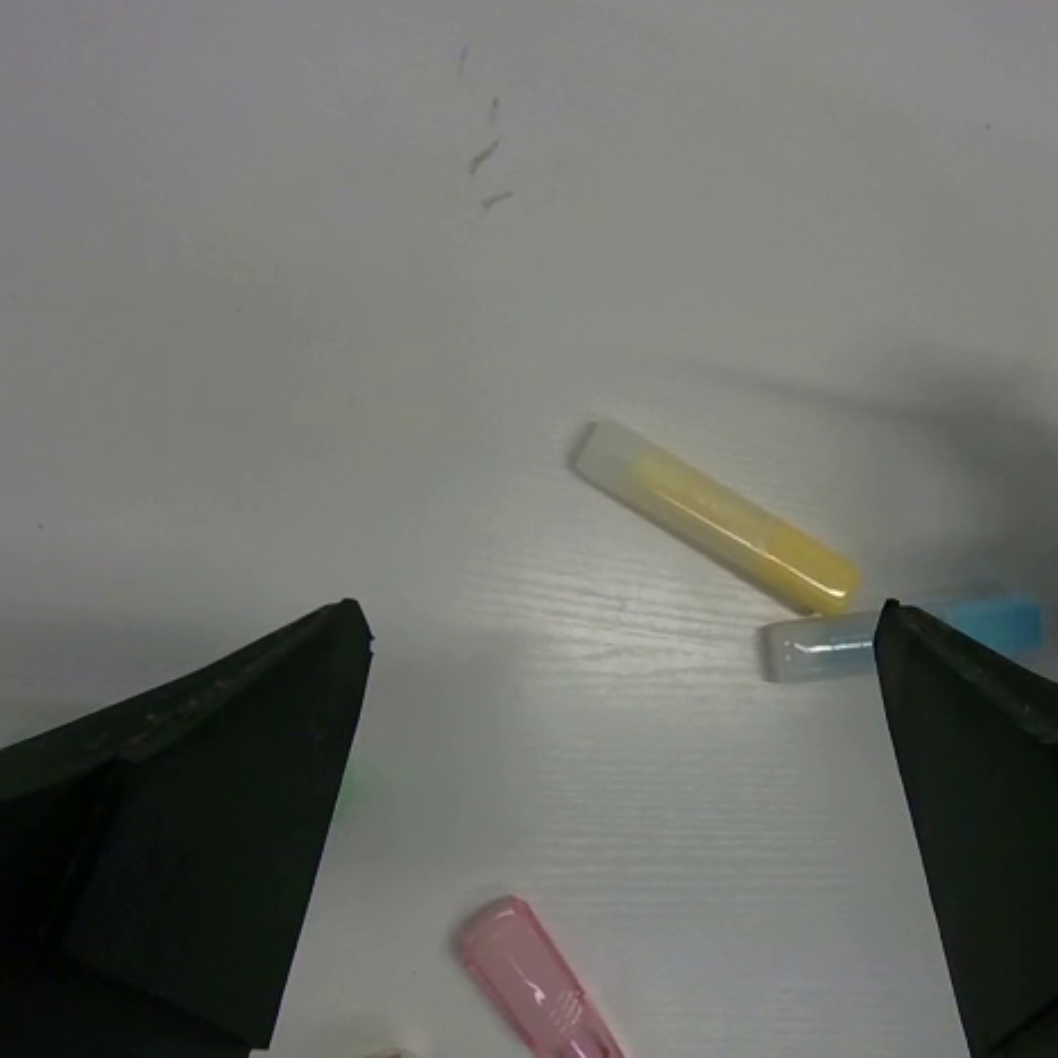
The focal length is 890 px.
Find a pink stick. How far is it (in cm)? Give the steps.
Location: (531, 982)
Endpoints: (502, 1017), (572, 968)
Apparent size = sqrt((572 - 502)**2 + (1017 - 968)**2) = 85 px
Actual size ~ 2.8 cm
Depth = focal length * actual size / apparent size = 890 * 2.8 / 85 = 29.3 cm
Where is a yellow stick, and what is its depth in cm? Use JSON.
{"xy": [714, 513], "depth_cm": 33.3}
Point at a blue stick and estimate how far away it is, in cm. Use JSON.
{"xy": [839, 646], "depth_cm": 34.7}
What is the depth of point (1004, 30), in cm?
42.3
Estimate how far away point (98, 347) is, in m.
0.288
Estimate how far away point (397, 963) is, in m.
0.292
